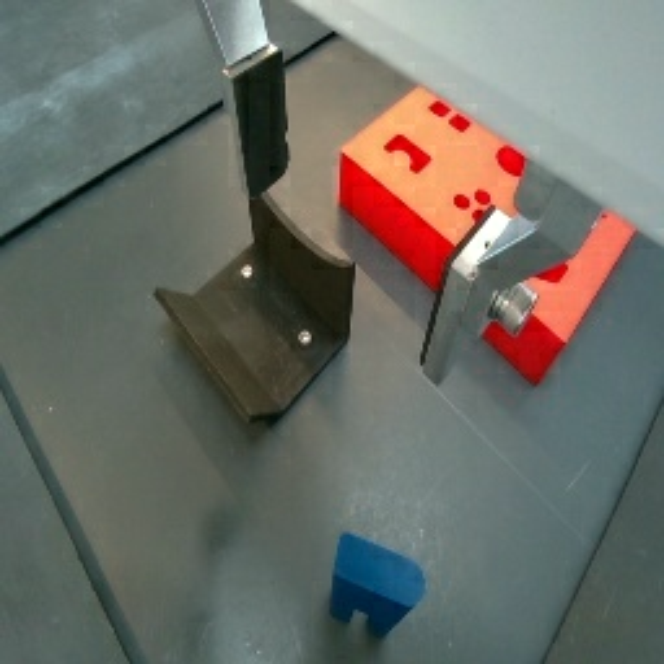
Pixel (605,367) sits 342 millimetres from the camera.
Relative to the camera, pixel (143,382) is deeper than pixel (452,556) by 53 millimetres.
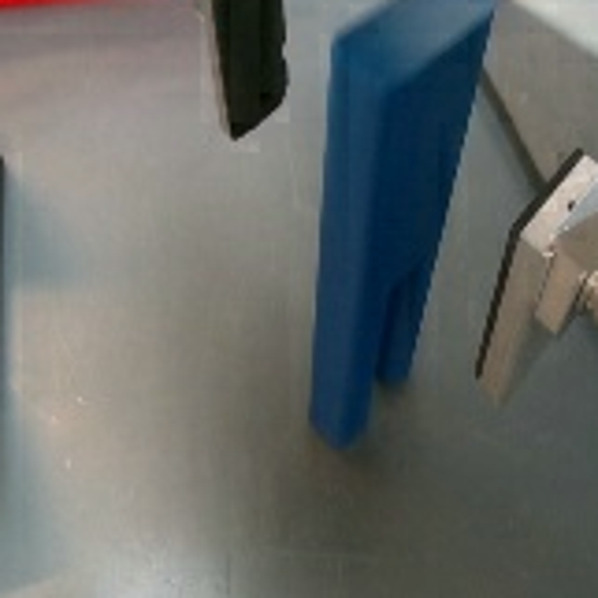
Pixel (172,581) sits 159 millimetres from the camera.
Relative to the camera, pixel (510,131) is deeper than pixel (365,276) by 121 millimetres.
